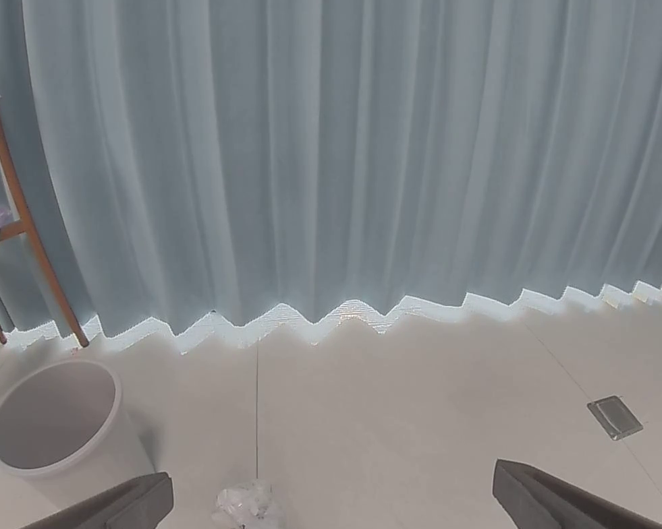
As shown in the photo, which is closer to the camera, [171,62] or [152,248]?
[171,62]

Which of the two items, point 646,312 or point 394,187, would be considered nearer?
point 394,187

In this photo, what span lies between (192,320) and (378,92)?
728mm

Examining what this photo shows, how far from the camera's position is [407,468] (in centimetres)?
57.0

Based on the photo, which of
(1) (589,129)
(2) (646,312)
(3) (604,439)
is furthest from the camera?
(2) (646,312)

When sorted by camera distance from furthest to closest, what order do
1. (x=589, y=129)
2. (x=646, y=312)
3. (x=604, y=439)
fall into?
1. (x=646, y=312)
2. (x=589, y=129)
3. (x=604, y=439)

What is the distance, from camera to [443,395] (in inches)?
28.40

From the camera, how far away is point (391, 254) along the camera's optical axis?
85.6 cm

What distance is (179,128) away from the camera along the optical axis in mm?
720

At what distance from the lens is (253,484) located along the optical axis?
0.507 metres

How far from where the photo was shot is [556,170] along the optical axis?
797 mm

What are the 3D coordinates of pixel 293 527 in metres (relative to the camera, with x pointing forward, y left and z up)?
(0.477, 0.064, -0.427)

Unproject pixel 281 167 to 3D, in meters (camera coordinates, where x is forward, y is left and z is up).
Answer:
(0.760, 0.109, 0.214)

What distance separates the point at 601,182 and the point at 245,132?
0.922 metres

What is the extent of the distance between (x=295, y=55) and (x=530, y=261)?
31.48 inches

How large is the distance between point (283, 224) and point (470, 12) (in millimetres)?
618

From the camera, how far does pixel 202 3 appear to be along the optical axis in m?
0.546

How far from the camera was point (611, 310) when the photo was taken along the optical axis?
0.956 metres

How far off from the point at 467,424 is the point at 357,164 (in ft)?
1.986

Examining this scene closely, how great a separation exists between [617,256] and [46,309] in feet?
5.837

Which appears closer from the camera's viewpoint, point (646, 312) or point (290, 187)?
point (290, 187)

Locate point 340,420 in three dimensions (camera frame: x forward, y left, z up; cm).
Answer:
(67.5, -1.9, -31.8)

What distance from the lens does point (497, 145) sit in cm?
76.5
